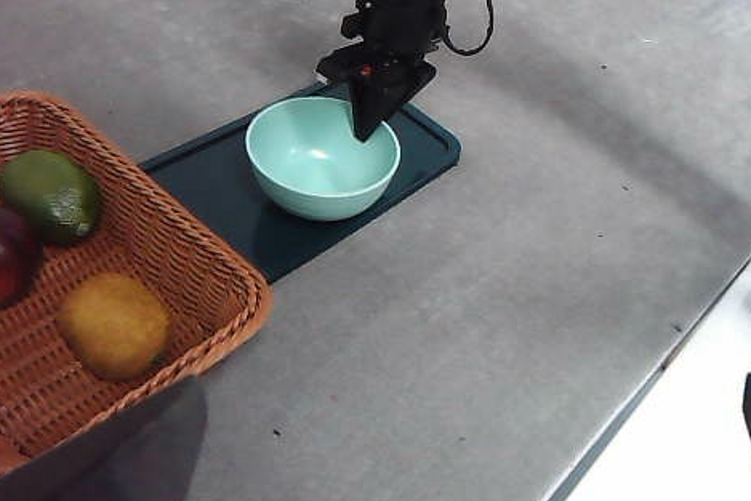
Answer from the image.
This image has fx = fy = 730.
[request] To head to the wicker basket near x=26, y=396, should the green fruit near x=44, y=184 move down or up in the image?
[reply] down
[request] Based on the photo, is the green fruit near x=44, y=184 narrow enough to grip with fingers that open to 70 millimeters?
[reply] yes
